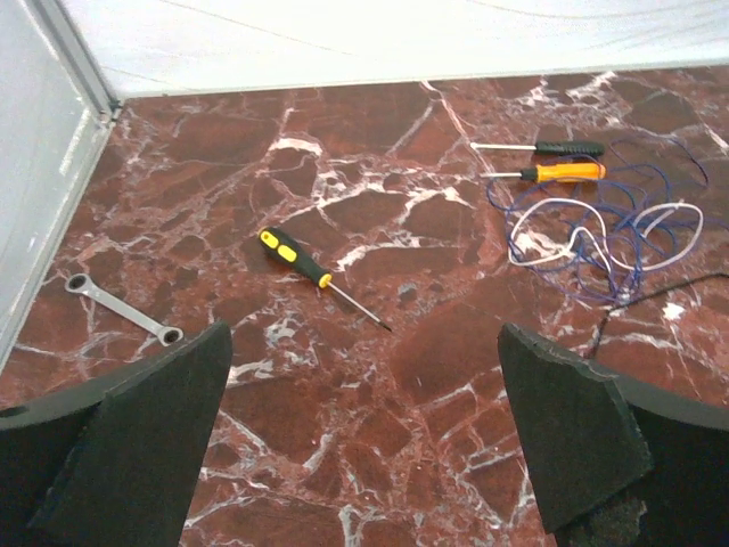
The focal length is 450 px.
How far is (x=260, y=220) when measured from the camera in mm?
459

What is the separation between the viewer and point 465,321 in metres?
0.38

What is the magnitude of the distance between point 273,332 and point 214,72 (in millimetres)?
408

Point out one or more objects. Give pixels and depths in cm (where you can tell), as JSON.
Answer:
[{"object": "wires", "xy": [621, 228]}, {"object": "wrench", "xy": [123, 308], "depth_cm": 39.5}]

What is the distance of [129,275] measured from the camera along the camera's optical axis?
42.3 cm

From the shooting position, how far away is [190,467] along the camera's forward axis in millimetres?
115

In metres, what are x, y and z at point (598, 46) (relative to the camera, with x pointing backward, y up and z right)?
(-0.601, 0.311, 0.317)

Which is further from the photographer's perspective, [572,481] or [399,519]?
[399,519]

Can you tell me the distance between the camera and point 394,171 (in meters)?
0.49

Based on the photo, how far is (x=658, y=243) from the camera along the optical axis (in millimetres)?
426

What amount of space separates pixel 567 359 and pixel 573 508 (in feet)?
0.11

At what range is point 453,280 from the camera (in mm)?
408

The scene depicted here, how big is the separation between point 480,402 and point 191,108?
1.650 ft

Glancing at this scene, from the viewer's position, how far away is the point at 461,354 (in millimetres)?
366

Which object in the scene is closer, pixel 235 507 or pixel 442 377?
pixel 235 507

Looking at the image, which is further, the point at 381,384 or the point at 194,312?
the point at 194,312

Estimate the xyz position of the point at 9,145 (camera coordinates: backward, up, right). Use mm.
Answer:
(-464, 136, -375)

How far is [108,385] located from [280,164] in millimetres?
444
